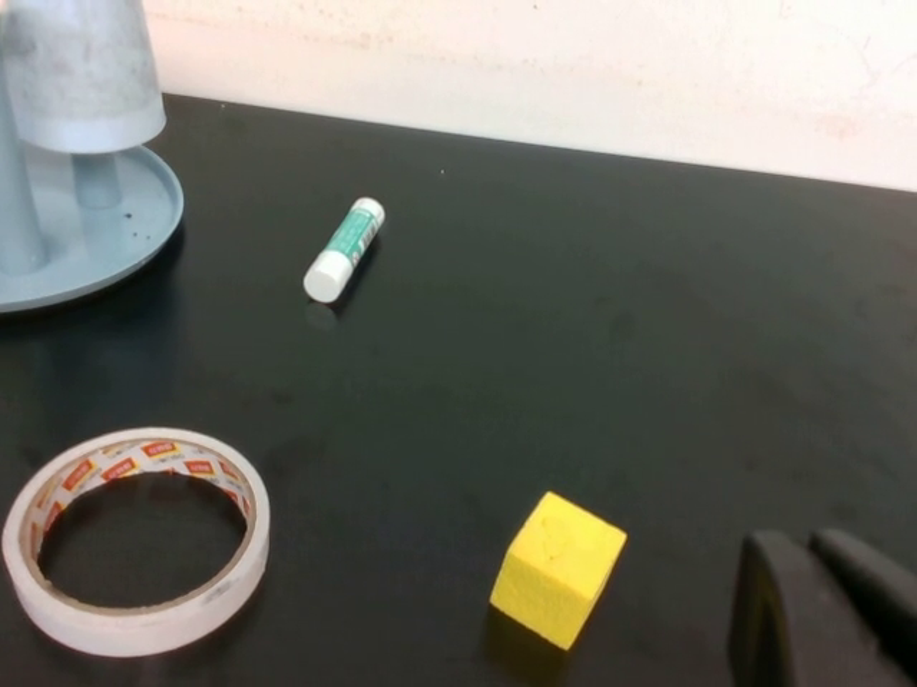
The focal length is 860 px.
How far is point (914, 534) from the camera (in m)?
0.43
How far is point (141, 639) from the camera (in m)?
0.31
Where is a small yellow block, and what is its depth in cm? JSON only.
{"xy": [562, 557], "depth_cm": 33.8}
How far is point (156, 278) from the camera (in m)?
0.48
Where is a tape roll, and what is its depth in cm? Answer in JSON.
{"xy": [166, 626], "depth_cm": 31.3}
